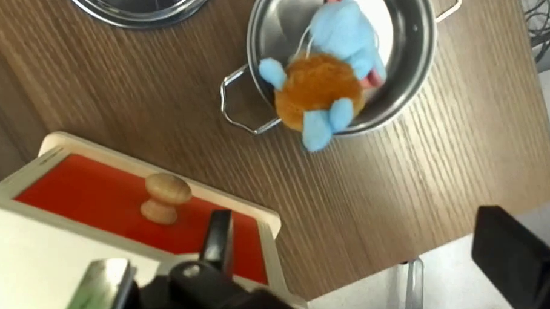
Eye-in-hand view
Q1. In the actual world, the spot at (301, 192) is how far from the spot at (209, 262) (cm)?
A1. About 17.0 cm

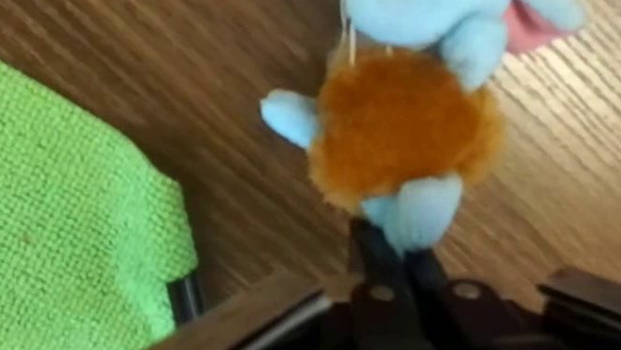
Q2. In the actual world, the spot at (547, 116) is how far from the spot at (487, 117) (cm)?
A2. About 5.1 cm

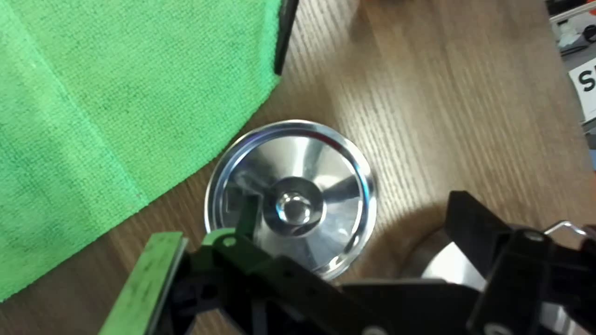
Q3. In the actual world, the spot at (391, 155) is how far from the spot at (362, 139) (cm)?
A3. About 2.0 cm

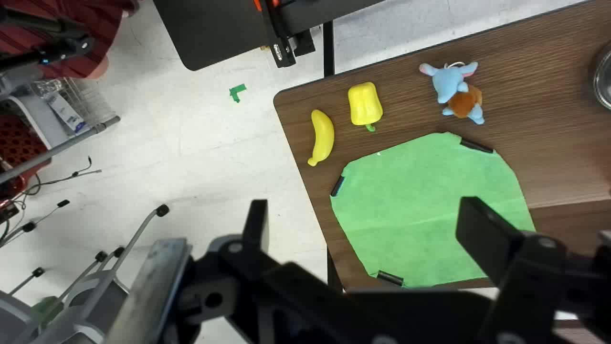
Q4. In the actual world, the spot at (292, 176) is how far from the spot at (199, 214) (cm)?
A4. About 56.3 cm

